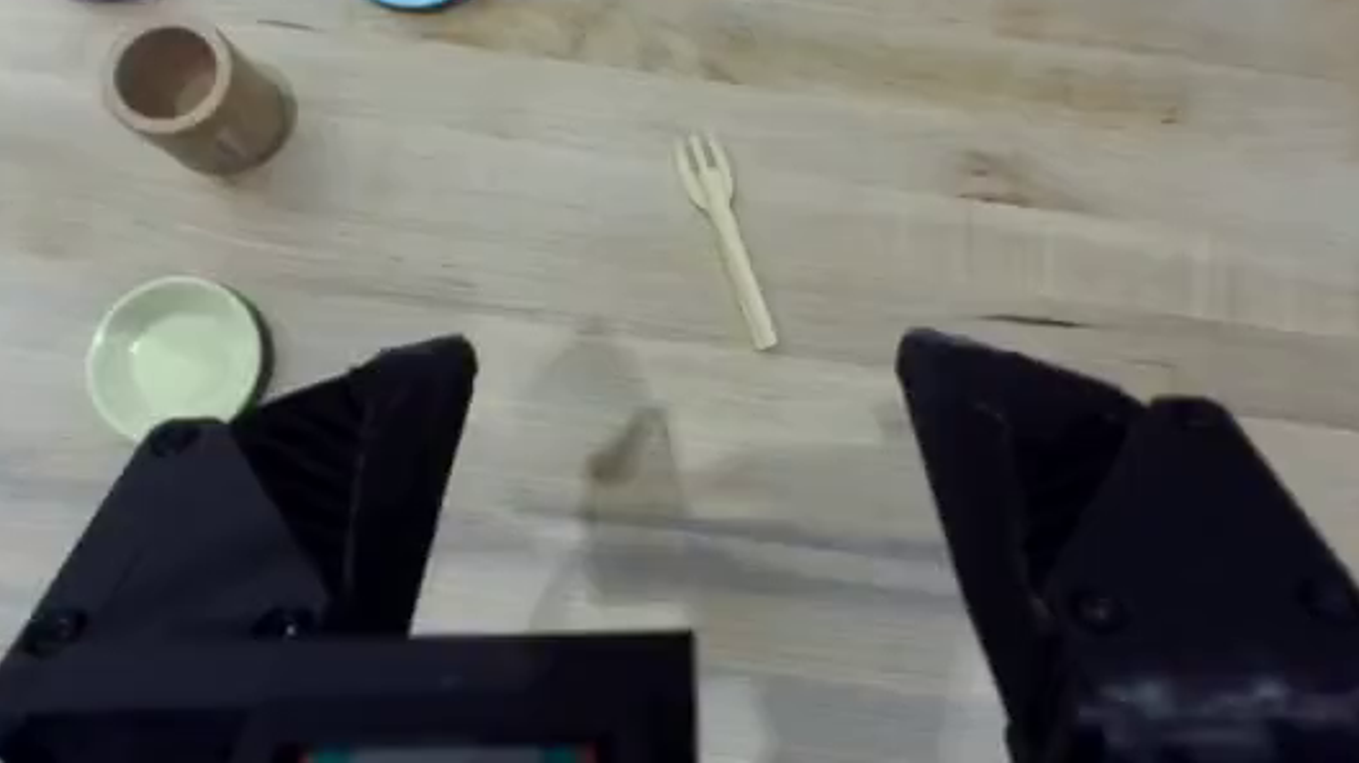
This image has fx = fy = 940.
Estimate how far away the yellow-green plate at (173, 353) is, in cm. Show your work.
Actual size: about 8.4 cm
Edge pixels: (86, 376), (265, 329)
Size in the image = sqrt((265 - 86)^2 + (376 - 329)^2) = 185 px
Depth = focal length * actual size / size in the image = 940 * 8.4 / 185 = 42.7 cm
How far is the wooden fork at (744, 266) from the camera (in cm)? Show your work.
Actual size: about 11.6 cm
Edge pixels: (690, 132), (776, 346)
Size in the image = sqrt((776 - 690)^2 + (346 - 132)^2) = 231 px
Depth = focal length * actual size / size in the image = 940 * 11.6 / 231 = 47.2 cm
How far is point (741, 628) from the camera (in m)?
0.430
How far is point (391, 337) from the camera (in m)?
0.452
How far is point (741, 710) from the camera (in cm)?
42.3
